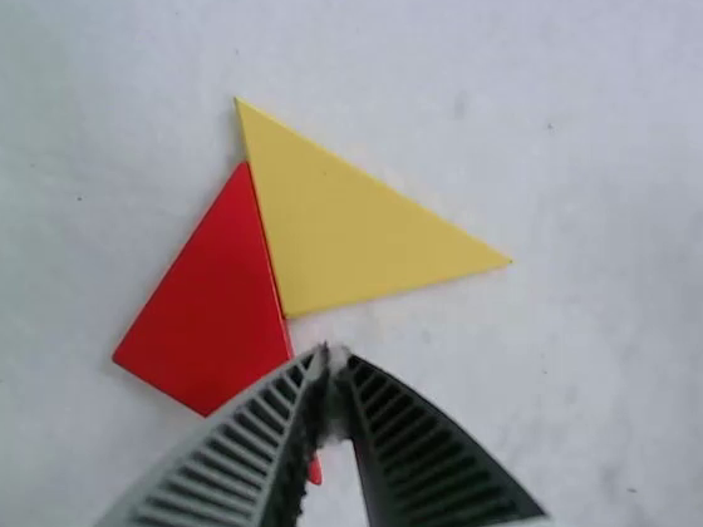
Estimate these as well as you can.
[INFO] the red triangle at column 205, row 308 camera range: 159 mm.
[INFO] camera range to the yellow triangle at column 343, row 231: 156 mm.
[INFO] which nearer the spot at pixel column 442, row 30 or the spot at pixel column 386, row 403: The spot at pixel column 386, row 403.
